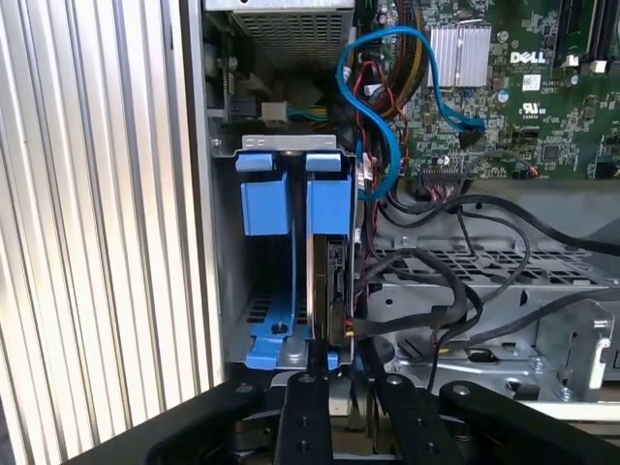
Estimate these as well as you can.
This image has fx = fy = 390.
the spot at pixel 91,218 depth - 13.9 inches
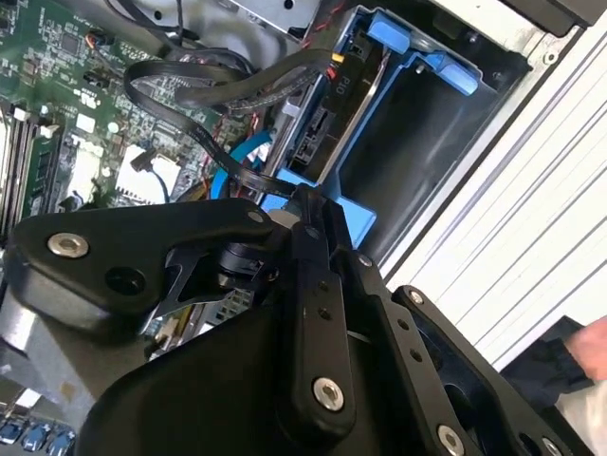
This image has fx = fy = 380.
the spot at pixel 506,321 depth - 16.2 inches
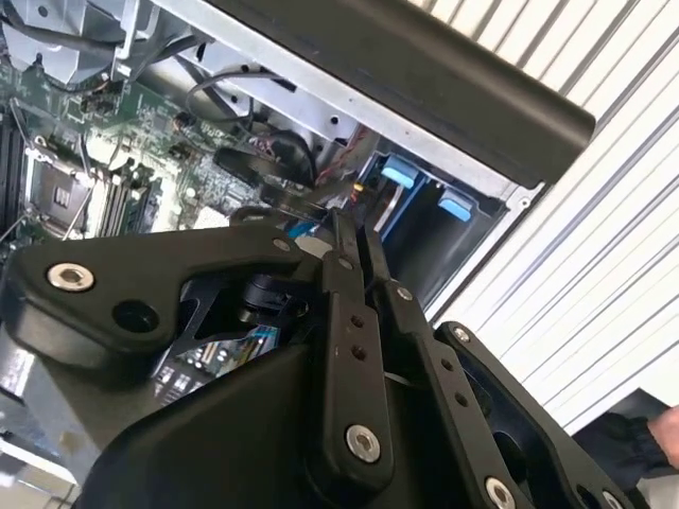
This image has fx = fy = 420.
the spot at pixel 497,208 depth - 7.9 inches
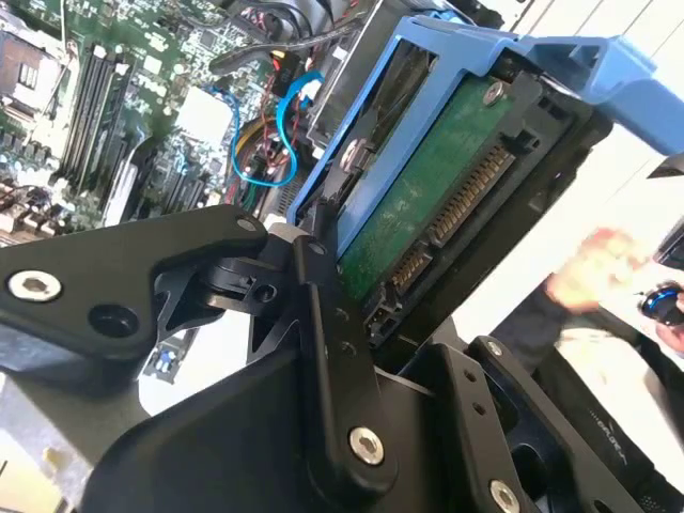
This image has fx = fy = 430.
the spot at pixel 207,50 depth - 15.0 inches
